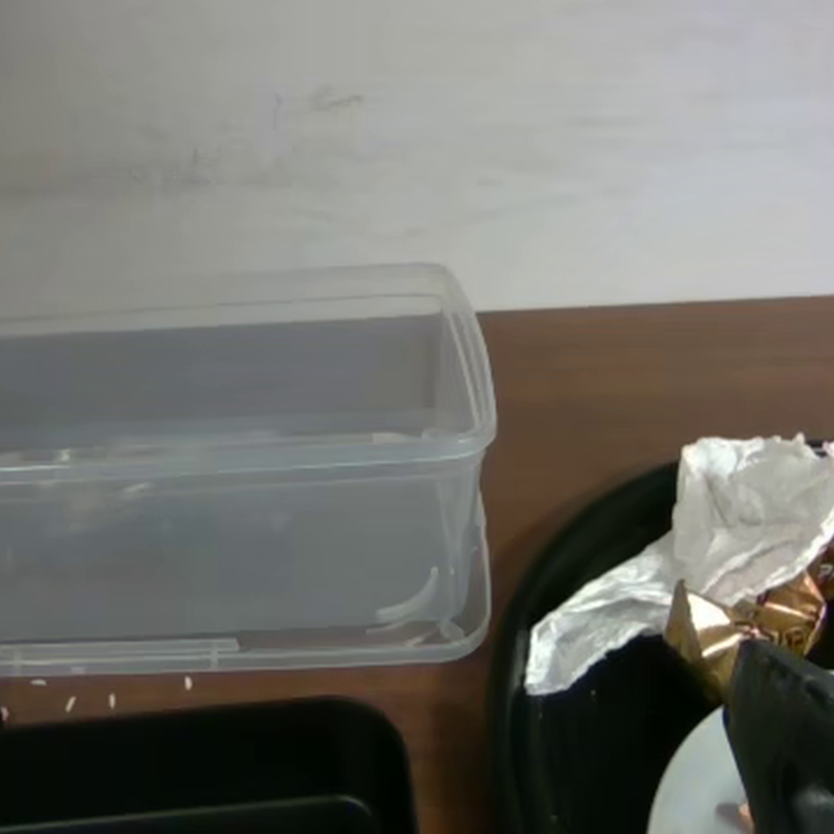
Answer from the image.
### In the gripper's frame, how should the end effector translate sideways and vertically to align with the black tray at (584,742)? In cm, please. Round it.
Right by 8 cm, then down by 15 cm.

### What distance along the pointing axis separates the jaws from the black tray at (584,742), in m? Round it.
0.12 m.

